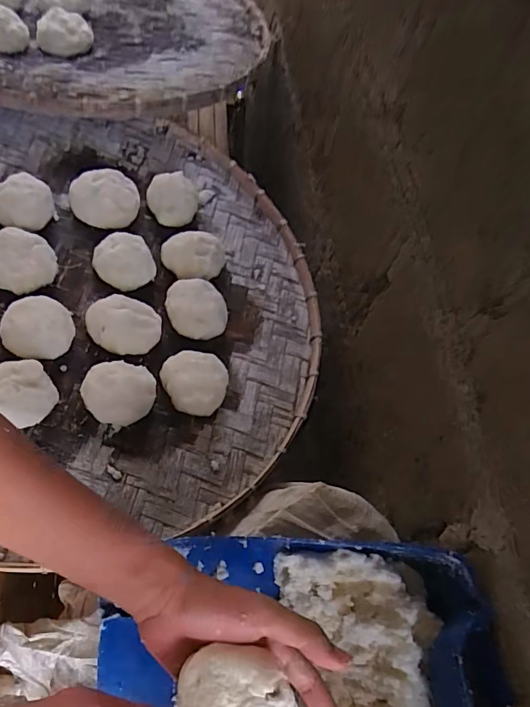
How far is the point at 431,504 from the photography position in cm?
52.0

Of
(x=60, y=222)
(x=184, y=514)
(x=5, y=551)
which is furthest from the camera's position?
(x=60, y=222)

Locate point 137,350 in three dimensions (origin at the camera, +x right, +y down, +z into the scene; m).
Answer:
(-0.167, 0.002, 0.586)

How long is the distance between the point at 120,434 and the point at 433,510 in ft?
1.142

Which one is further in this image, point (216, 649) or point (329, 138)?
point (329, 138)

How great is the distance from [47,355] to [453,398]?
44.0 centimetres

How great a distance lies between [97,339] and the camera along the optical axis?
56.3cm

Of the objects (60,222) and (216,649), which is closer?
(216,649)

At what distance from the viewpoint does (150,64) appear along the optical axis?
2.939 ft

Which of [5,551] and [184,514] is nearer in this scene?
[5,551]

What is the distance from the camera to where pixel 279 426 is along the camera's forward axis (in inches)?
24.33

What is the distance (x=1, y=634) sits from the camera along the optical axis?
19.39 inches

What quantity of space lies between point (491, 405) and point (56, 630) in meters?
0.492

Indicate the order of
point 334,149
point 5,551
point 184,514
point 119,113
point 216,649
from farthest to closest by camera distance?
point 334,149, point 119,113, point 184,514, point 5,551, point 216,649

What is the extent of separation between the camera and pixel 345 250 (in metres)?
0.778

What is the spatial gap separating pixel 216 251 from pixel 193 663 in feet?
1.803

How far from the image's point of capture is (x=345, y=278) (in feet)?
2.544

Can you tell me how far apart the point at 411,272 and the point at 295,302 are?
0.559 feet

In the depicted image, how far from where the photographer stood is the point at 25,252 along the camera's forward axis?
56.5 cm

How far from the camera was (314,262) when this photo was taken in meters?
0.870

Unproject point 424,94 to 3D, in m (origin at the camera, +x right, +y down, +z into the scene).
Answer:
(0.150, -0.256, 0.632)

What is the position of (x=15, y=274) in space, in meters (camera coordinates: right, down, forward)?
(-0.310, -0.093, 0.553)

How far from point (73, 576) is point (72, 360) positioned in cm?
32.3
